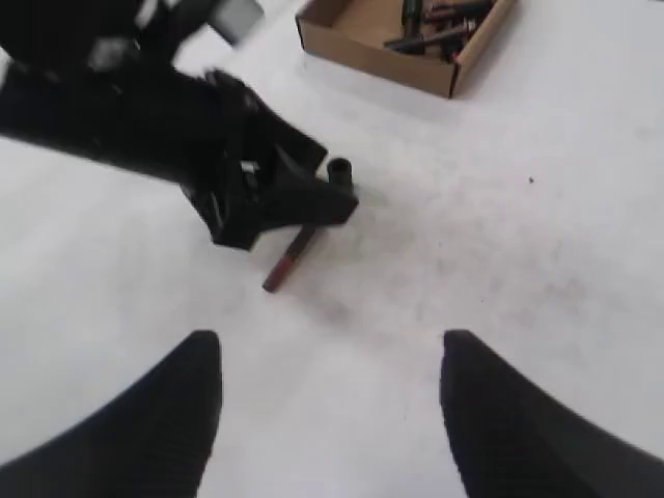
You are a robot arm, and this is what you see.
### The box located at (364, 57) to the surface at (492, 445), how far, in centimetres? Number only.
38.7

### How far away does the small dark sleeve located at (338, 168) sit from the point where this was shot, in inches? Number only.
14.5

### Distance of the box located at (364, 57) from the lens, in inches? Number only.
17.0

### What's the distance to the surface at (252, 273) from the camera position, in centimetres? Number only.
35.6

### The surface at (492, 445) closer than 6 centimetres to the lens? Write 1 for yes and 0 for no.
0

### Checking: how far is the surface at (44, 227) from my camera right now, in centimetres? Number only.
39.7

